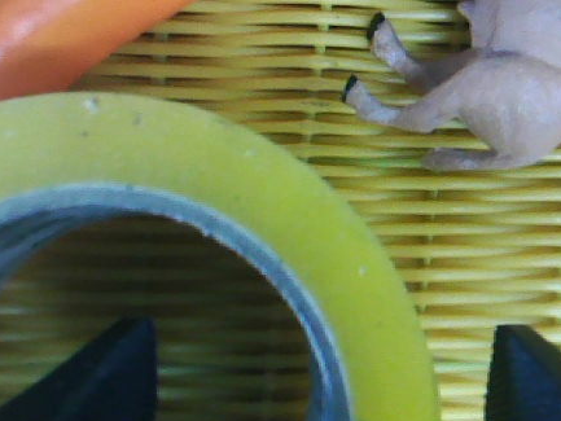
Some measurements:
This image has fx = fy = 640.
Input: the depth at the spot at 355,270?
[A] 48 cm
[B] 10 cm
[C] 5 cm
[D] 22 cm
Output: B
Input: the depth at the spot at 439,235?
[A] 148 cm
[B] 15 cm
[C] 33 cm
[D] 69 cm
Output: B
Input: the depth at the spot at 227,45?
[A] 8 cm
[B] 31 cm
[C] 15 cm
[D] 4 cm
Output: C
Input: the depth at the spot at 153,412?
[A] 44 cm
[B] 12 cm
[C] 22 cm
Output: B
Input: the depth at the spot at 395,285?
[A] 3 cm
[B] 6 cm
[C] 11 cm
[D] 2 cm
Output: C
